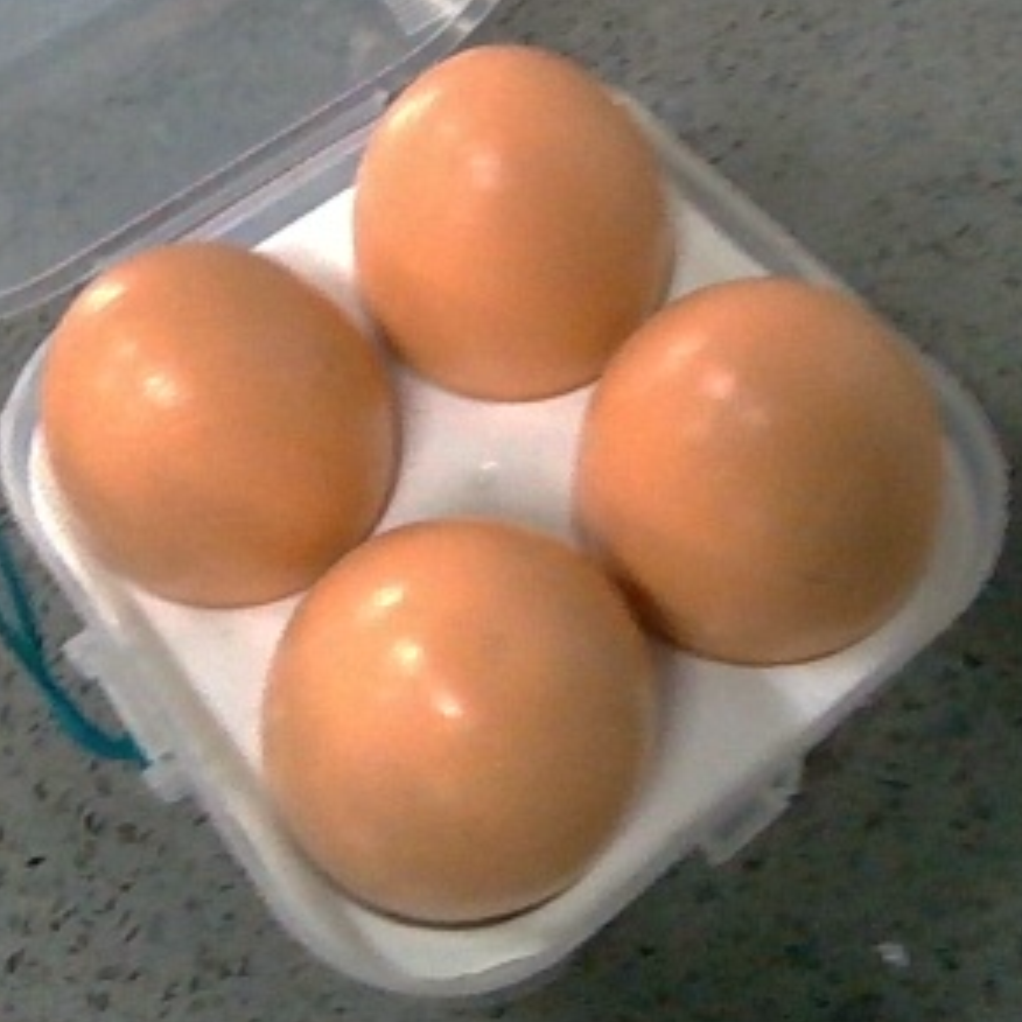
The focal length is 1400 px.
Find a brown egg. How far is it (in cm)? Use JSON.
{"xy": [460, 705], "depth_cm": 13.2}
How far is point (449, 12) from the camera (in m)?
0.20
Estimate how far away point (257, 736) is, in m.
0.16
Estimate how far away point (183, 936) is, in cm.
17.8
